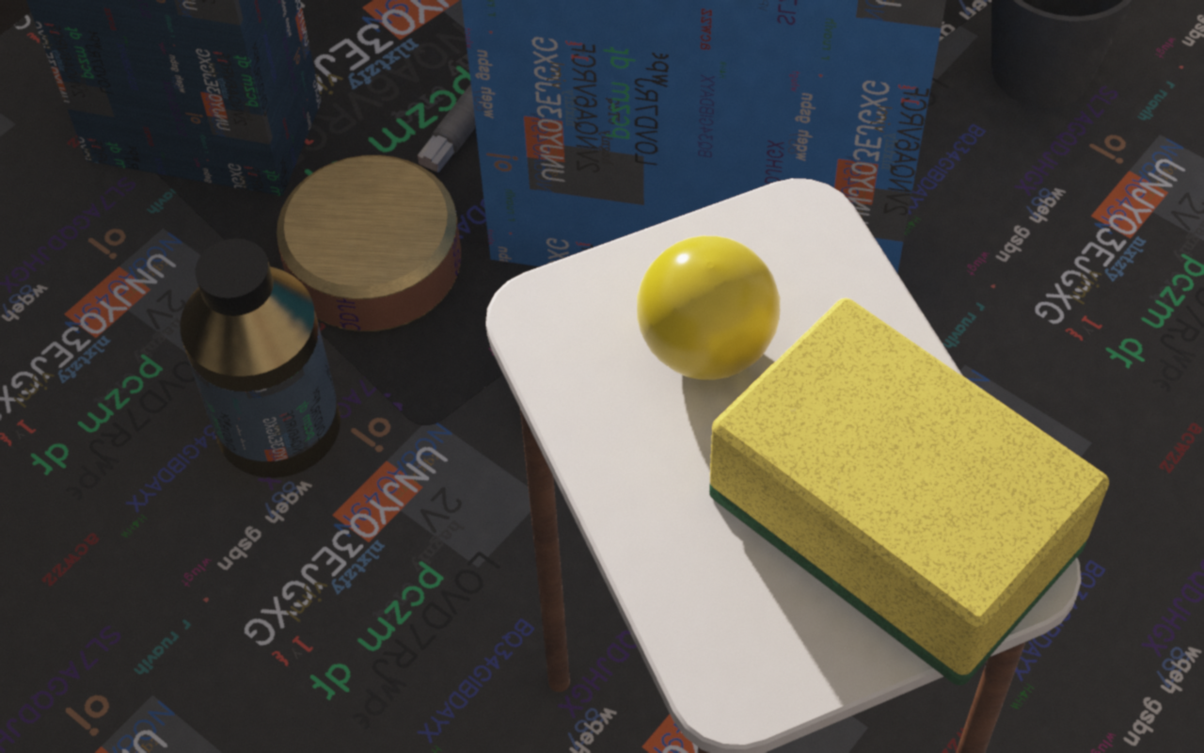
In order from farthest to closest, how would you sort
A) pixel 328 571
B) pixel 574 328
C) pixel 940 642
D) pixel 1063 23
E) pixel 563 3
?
pixel 1063 23
pixel 328 571
pixel 563 3
pixel 574 328
pixel 940 642

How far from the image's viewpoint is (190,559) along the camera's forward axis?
2.869ft

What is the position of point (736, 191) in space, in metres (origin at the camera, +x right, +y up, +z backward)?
(0.060, 0.082, -0.879)

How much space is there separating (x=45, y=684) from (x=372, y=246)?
245 mm

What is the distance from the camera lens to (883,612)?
0.54 meters

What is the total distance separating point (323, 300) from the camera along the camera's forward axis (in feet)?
3.02

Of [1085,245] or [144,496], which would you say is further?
[1085,245]

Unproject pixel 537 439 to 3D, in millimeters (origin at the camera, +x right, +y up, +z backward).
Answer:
(-19, -19, -594)

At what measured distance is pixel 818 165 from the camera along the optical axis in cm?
85.3

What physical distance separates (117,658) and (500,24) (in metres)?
0.32

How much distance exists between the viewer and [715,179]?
2.871 ft

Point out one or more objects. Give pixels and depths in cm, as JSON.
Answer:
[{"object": "sponge", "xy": [903, 488], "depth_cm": 53.2}, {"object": "plug", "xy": [450, 134], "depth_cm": 98.5}]

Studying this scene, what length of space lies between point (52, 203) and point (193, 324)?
0.652ft

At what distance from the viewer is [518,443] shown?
904mm

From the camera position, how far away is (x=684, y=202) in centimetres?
89.3

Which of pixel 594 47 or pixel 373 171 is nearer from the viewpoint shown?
pixel 594 47

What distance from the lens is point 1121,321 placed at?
934 mm
